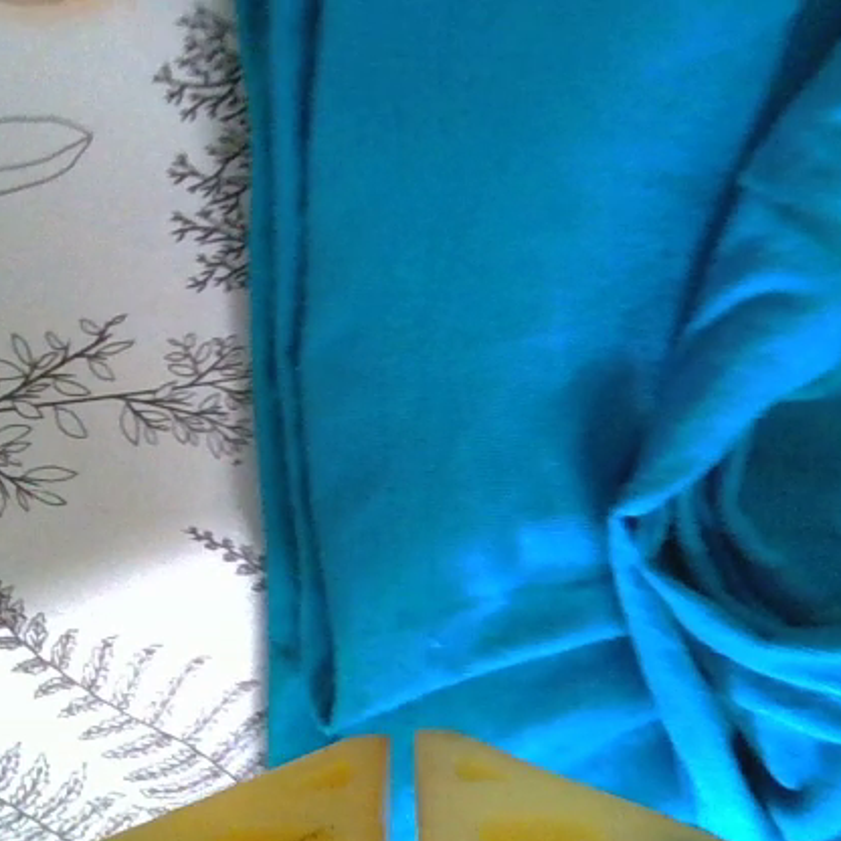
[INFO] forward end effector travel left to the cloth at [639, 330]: 7 cm
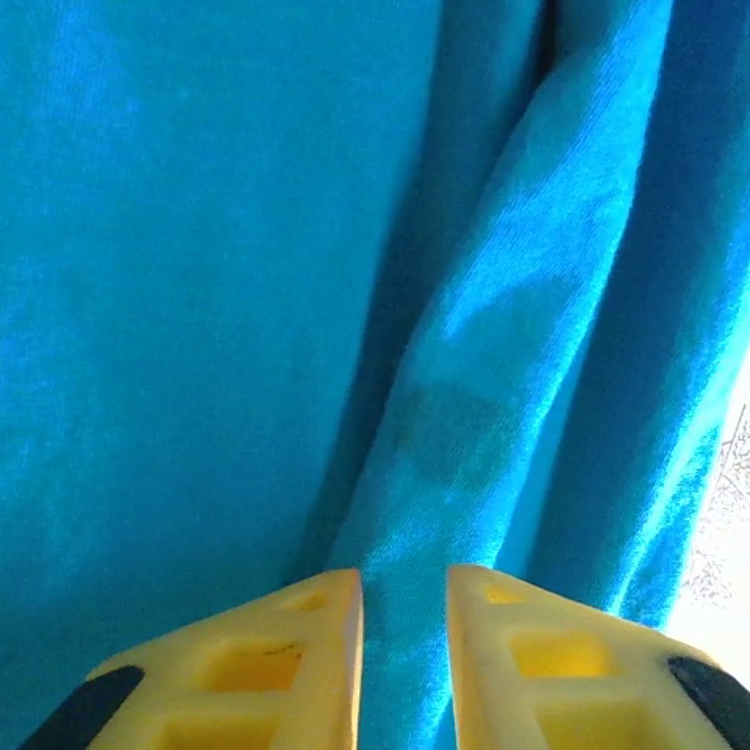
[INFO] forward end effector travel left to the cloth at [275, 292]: 3 cm
